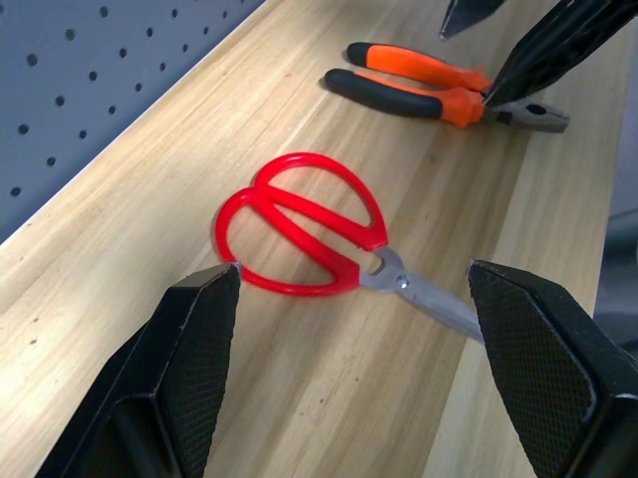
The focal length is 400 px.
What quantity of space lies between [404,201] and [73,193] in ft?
0.630

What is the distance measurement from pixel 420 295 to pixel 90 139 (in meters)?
0.216

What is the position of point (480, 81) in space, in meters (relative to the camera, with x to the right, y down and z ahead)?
(0.111, -0.109, 0.262)

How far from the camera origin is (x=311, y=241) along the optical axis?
0.208 meters

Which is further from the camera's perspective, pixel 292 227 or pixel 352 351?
pixel 292 227

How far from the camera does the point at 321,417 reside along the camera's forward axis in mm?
168

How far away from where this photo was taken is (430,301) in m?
0.194

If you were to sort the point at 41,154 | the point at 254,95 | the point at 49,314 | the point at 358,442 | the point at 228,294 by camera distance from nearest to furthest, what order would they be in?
1. the point at 228,294
2. the point at 358,442
3. the point at 49,314
4. the point at 41,154
5. the point at 254,95

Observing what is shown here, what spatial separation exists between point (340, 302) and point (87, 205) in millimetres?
153

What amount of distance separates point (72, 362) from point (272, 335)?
9.1 cm

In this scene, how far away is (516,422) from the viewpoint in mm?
78

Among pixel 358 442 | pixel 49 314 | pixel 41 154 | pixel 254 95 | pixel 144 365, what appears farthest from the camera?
pixel 254 95

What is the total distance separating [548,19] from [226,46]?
0.722ft

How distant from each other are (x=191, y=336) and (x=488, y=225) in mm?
195

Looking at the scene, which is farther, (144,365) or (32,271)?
(32,271)

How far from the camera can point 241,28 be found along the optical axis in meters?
0.314

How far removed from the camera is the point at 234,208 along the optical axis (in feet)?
0.715

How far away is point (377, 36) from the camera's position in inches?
12.25

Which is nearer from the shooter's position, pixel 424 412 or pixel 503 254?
pixel 424 412

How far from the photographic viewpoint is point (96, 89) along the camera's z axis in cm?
23.1

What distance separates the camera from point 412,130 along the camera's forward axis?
25.9 centimetres

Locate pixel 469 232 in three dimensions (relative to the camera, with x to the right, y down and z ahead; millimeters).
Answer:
(85, -5, 219)

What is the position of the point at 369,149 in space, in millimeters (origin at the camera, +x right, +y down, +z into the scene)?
(33, -58, 249)
